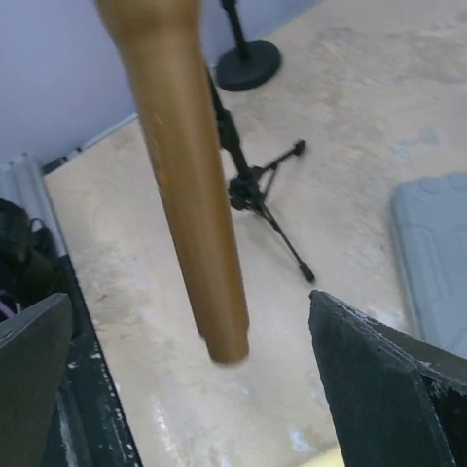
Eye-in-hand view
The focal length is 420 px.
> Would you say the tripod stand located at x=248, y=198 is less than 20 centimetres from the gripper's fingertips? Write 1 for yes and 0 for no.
0
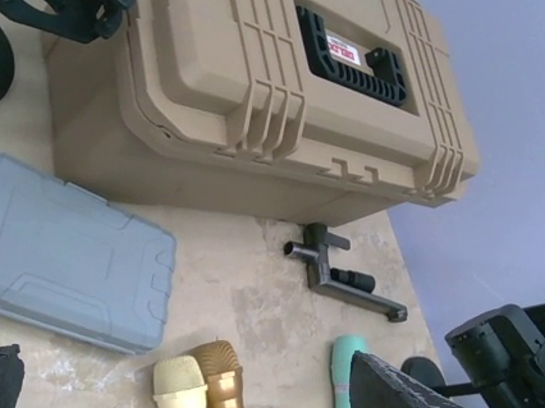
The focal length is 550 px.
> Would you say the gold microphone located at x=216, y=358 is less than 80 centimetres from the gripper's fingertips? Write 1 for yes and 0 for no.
1
